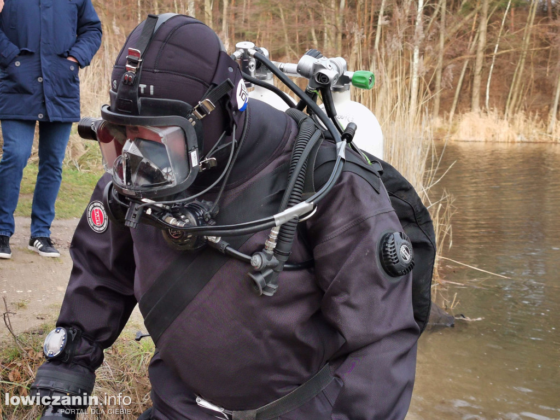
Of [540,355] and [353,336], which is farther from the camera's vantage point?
[540,355]

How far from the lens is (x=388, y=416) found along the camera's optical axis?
1.44 meters

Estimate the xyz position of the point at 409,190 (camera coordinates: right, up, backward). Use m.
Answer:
(0.39, 0.06, -1.74)

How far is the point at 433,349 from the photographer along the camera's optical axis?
14.0 feet

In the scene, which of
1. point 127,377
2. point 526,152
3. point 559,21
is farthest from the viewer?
point 559,21

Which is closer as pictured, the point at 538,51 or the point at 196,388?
the point at 196,388

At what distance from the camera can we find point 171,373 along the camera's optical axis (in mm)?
1727

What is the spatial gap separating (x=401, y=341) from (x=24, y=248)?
3348 mm

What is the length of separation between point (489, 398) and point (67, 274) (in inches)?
112

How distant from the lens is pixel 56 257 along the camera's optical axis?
13.0ft

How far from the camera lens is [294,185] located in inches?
56.0

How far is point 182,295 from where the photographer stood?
152cm

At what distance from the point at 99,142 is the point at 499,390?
3185 millimetres

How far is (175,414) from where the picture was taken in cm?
167

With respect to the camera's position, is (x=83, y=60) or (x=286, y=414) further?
(x=83, y=60)

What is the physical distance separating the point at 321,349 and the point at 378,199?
0.43 meters

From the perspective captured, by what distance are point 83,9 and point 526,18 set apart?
23.4 m

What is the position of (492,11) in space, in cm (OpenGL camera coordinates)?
(783, 732, -2117)

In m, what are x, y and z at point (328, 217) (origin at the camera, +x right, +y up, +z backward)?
(0.12, -0.02, -1.46)

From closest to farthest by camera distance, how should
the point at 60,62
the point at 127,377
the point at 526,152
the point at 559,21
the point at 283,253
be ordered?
1. the point at 283,253
2. the point at 127,377
3. the point at 60,62
4. the point at 526,152
5. the point at 559,21

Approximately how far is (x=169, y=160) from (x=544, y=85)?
23.8m

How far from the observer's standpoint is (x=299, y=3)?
19.4 meters

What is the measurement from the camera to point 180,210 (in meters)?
1.43
